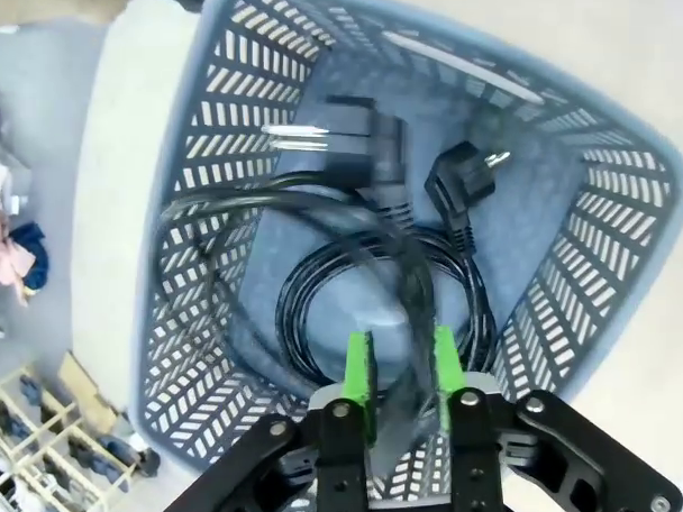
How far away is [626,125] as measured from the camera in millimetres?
121

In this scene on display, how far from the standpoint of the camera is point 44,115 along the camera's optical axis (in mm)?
1539

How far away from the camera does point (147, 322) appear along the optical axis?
225mm

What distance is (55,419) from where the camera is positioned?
204.3 cm

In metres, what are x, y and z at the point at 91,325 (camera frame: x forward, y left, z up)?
(1.815, 1.292, -0.350)

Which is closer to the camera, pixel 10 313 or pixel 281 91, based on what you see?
pixel 281 91

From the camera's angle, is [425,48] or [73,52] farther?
[73,52]

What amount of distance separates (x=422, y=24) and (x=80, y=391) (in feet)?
8.743

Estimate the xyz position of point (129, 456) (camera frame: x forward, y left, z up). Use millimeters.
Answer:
(2099, 1331, -1248)

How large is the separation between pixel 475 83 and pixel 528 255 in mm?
124

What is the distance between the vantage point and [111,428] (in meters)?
2.033

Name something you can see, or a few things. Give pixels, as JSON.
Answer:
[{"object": "coiled cable", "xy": [302, 282]}, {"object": "blurred cable strand", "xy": [403, 272]}]

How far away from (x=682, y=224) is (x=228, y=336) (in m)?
0.343

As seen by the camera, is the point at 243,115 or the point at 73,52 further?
the point at 73,52

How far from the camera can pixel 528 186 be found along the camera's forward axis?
0.249 meters

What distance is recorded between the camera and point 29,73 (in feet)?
4.943

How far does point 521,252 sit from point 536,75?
0.156 m

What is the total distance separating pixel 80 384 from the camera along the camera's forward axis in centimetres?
201.2
